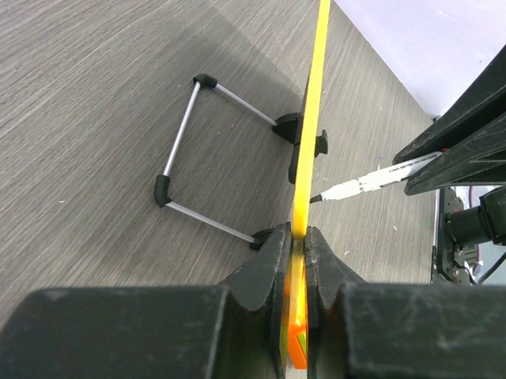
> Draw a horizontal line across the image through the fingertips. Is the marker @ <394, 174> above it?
Yes
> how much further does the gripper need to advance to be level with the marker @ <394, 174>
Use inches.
Approx. 1.8 in
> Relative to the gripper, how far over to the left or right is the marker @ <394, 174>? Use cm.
Right by 5.3 cm
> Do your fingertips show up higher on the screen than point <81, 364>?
Yes
